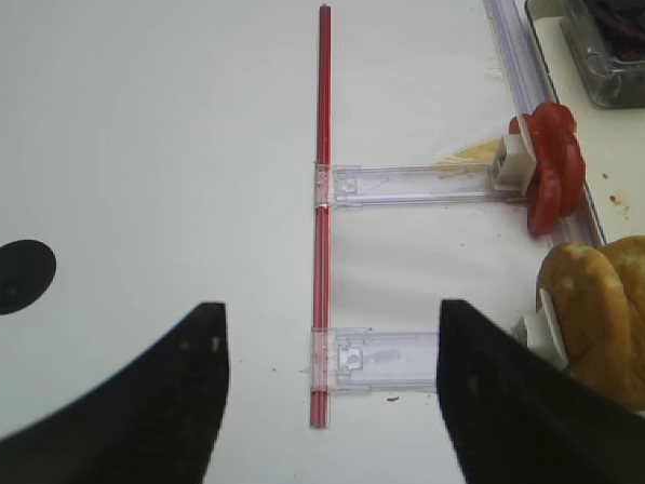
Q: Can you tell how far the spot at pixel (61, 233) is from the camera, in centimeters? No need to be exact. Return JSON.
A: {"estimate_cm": 40}
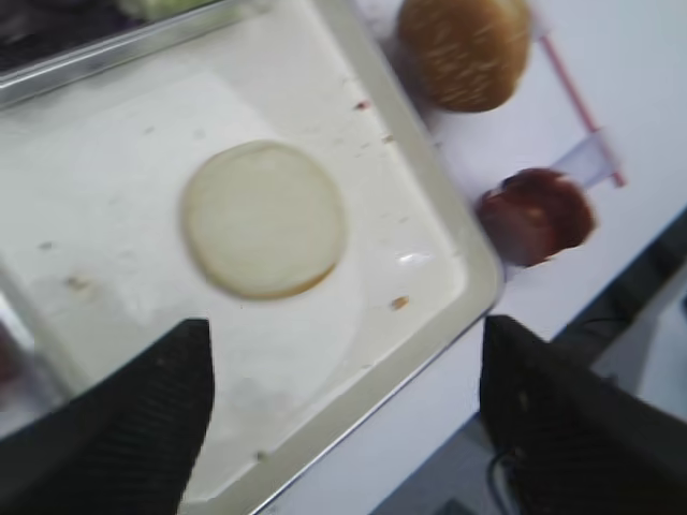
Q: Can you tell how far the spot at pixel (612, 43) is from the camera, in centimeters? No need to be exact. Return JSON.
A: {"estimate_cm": 47}
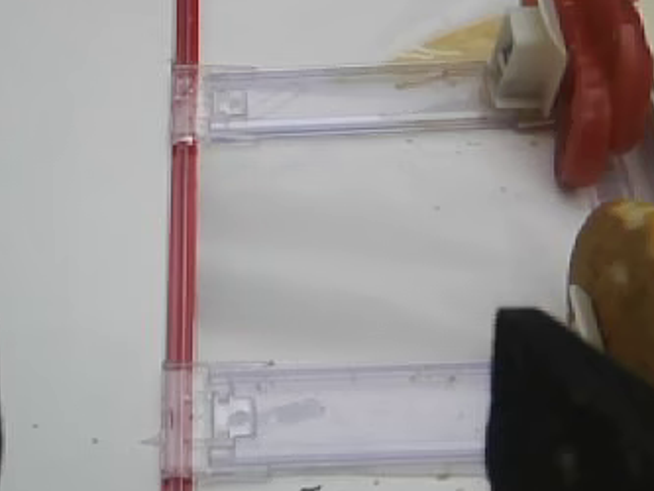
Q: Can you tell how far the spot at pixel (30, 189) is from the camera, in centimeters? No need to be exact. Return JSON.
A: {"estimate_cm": 38}
